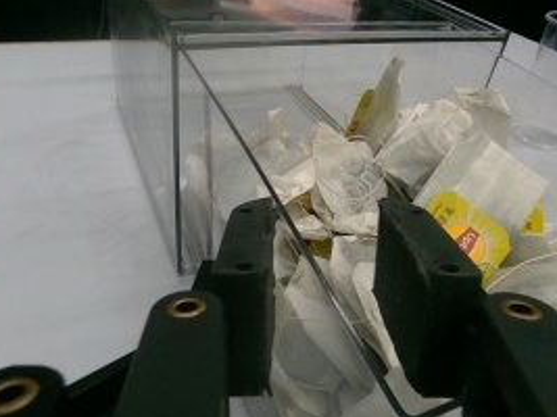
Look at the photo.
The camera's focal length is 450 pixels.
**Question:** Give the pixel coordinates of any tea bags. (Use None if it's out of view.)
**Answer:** (466,201)

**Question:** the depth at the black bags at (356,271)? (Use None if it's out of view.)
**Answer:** None

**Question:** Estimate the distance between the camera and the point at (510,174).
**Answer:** About 7.0 inches

